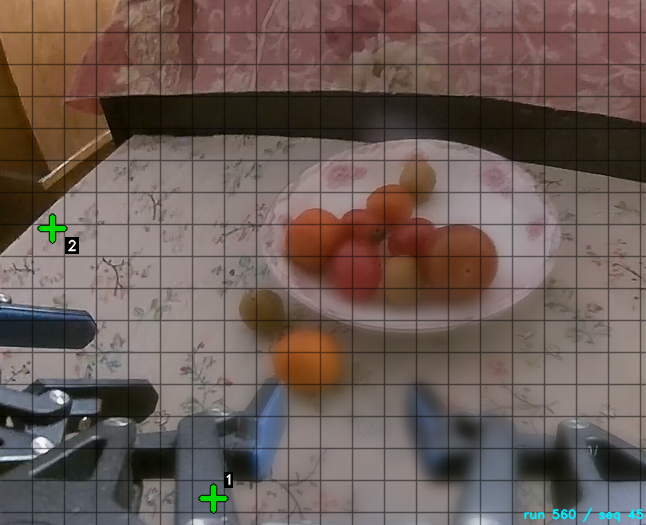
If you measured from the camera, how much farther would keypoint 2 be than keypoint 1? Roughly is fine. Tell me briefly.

Something like 33 cm.

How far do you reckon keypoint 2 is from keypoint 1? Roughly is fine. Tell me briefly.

I'd say 41 cm.

